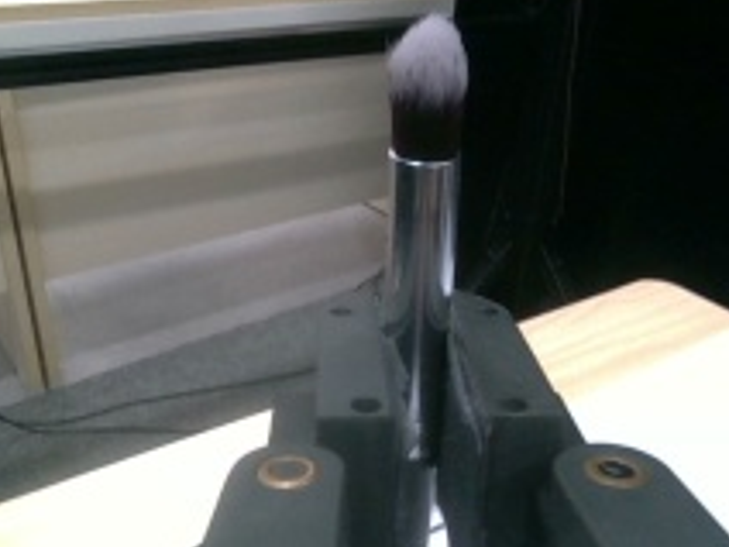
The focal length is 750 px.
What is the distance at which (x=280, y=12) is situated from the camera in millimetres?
1344

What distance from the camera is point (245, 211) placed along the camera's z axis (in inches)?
61.16

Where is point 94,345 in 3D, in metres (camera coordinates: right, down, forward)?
(-0.591, 0.158, 1.600)

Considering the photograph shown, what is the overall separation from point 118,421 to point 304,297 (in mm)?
600

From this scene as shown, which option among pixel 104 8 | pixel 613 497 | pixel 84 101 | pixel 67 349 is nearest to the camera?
pixel 613 497

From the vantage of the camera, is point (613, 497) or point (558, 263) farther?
point (558, 263)

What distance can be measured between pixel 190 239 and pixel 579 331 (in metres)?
1.085

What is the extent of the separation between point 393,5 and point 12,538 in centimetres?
130.0

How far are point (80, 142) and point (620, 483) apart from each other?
1.341 meters

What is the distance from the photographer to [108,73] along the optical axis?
0.882 meters

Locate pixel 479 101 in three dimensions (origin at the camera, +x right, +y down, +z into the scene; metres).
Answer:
(0.195, -0.291, 1.287)

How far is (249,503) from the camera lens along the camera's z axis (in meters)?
0.064

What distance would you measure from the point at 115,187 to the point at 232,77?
300 millimetres

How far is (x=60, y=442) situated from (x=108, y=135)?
0.563m

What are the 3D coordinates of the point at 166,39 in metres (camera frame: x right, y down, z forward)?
(-0.245, -0.289, 0.923)

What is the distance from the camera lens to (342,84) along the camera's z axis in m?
1.564

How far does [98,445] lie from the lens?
1.336m

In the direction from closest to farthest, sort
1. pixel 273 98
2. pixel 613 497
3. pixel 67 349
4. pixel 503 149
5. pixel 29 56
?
pixel 613 497, pixel 29 56, pixel 503 149, pixel 273 98, pixel 67 349

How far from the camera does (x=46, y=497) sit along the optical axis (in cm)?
36.9

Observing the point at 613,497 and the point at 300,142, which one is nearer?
the point at 613,497

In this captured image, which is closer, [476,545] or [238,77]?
[476,545]

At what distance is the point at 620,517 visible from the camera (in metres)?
0.061

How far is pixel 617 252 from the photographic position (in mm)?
1371
